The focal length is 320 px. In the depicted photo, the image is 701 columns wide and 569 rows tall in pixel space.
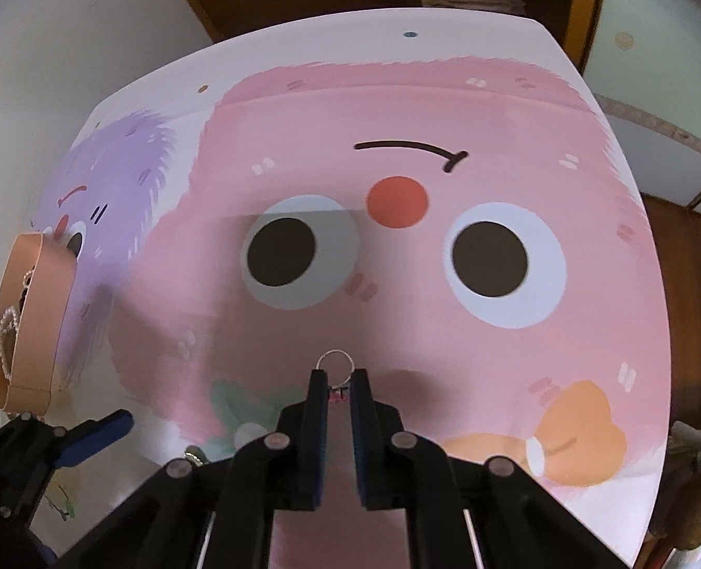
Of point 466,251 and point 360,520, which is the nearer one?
point 360,520

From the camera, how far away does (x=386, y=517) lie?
12.0 centimetres

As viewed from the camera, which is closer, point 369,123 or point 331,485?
point 331,485

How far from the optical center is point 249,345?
0.525ft

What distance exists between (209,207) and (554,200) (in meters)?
0.22

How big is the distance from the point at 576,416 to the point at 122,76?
1.28 m

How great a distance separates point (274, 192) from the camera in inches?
7.45

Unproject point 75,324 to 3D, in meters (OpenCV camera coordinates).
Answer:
(-0.237, 0.032, 0.197)

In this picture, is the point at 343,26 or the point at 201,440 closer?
the point at 201,440

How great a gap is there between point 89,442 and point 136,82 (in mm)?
487

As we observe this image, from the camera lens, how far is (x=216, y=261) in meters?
0.18

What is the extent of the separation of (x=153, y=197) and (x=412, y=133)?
20.4 cm

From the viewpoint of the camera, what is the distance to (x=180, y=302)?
0.583ft

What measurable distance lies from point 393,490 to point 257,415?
0.333 feet

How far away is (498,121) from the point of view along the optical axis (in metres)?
0.18

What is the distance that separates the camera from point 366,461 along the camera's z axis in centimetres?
7.3

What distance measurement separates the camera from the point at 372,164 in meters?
0.18

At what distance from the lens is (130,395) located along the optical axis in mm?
165

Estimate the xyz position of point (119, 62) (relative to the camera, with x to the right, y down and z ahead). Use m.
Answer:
(-0.751, -0.754, 0.646)

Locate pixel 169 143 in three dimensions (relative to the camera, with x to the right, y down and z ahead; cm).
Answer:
(-16.5, -13.2, 23.8)

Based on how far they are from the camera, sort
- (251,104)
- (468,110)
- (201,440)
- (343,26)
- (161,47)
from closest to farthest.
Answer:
(201,440) < (468,110) < (251,104) < (343,26) < (161,47)

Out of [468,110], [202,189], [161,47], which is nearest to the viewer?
[468,110]

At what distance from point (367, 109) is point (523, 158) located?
0.362ft
